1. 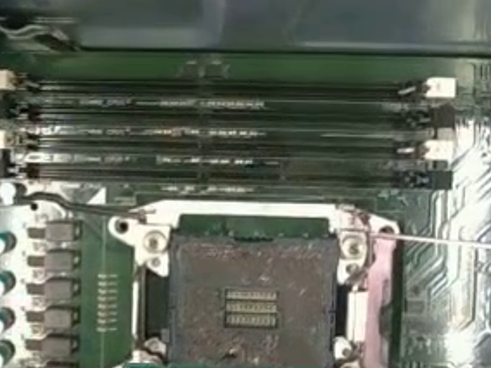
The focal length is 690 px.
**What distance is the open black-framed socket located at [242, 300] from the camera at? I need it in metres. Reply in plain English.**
That's 0.244 metres.

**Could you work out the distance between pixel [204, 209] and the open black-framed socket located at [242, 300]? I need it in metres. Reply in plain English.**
Around 0.035 metres, point to point.

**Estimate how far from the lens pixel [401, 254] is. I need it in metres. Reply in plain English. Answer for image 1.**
Looks like 0.250 metres.

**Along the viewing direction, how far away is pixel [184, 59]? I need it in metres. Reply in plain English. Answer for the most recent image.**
0.245 metres from the camera.

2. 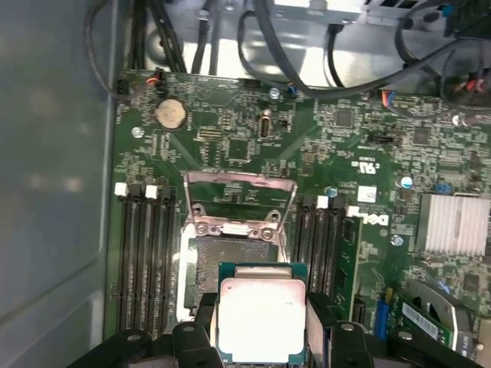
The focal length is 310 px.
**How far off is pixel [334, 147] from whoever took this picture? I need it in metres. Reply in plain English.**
Looks like 0.222 metres.

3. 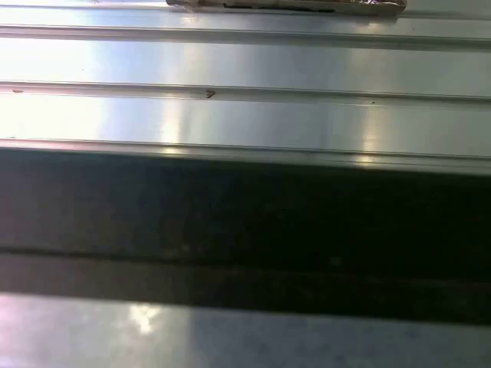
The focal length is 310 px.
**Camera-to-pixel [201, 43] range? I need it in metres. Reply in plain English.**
About 0.208 metres from the camera.

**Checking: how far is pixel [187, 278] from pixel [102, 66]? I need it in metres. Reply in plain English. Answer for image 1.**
Approximately 0.082 metres.

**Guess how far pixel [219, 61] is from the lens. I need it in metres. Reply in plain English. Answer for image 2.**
0.231 metres from the camera.

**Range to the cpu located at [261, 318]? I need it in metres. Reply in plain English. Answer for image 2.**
0.151 metres from the camera.

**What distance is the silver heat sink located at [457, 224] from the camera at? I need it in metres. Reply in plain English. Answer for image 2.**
About 0.217 metres.

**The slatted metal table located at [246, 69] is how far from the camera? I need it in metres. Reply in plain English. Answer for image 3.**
Its depth is about 0.206 metres.

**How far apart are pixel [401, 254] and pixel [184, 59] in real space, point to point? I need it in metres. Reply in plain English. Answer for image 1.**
It comes to 0.104 metres.

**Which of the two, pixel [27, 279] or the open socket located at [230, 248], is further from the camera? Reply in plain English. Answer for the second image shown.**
The farther one is the open socket located at [230, 248].

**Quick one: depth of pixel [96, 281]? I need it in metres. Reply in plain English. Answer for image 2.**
Pixel [96, 281] sits about 0.215 metres away.

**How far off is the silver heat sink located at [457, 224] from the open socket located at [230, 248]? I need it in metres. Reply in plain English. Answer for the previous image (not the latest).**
They're about 0.164 metres apart.

